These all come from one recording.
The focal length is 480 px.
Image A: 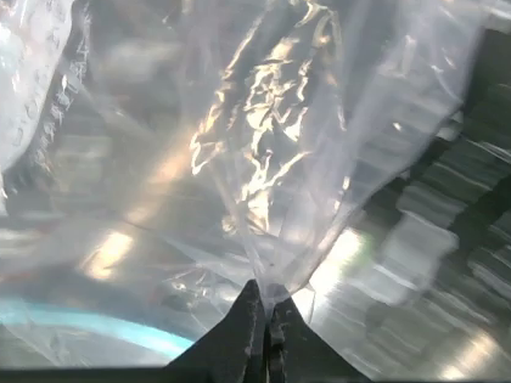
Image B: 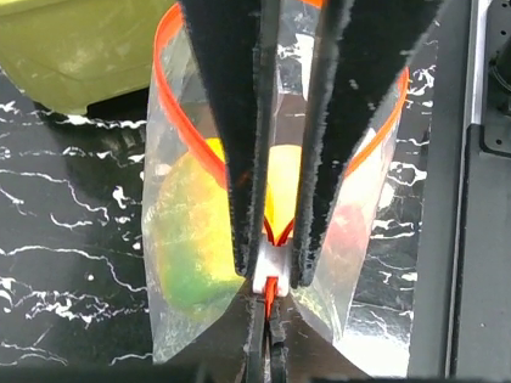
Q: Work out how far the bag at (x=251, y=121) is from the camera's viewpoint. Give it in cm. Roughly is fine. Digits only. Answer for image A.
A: 25
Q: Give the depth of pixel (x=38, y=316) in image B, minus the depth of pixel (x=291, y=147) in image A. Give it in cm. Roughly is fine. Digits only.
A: 16
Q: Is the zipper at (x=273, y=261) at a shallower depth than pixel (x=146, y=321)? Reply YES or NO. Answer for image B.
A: YES
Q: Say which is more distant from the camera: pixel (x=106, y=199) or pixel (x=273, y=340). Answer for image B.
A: pixel (x=106, y=199)
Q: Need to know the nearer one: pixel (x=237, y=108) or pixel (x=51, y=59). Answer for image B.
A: pixel (x=237, y=108)
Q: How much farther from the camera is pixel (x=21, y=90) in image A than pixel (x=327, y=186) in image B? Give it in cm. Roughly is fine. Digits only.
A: 16
